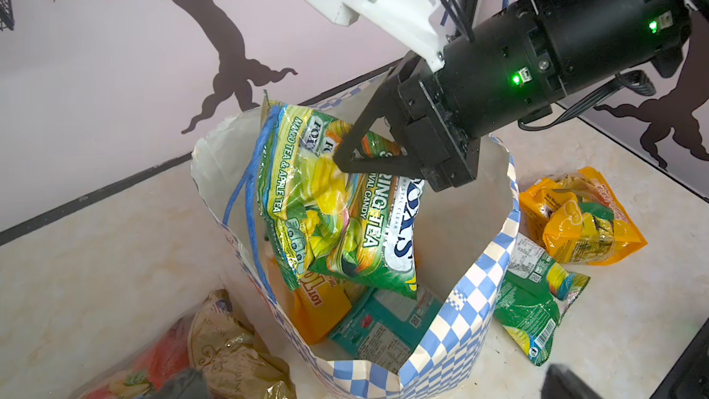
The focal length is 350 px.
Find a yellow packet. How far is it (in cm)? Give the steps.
Pixel: (583, 229)
Edge pixels: (543, 247), (615, 197)
Size in pixels = √((615 − 543)² + (247 − 197)²) = 88 px
Physical size ≈ 13.2 cm
Depth = focal length × physical size ÷ size in pixels = 350 × 13.2 ÷ 88 = 52.5 cm
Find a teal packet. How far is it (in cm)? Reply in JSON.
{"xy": [386, 324], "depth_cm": 45.5}
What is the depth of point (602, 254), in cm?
50.9
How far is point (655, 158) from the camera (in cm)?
73.0
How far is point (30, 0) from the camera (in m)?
0.451
